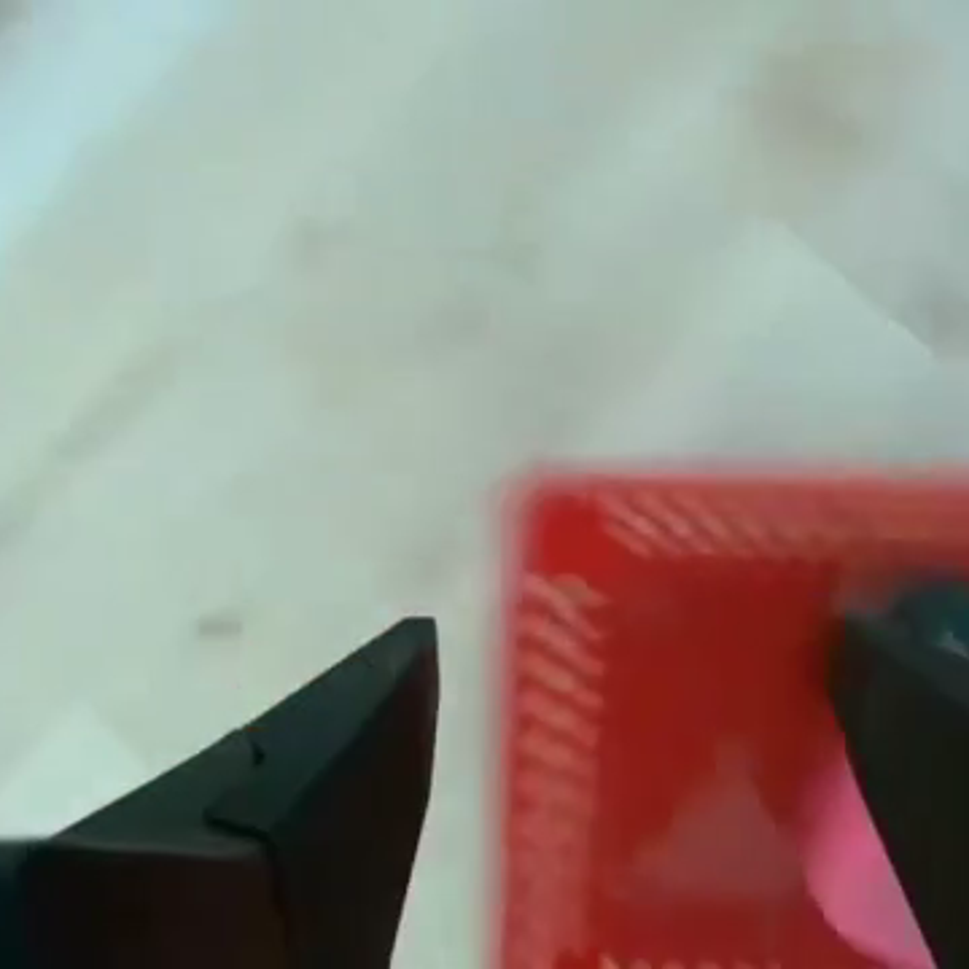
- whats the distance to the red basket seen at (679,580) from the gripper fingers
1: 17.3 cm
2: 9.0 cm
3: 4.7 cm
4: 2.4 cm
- 2
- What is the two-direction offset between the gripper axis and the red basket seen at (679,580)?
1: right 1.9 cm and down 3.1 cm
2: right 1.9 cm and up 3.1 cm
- 1
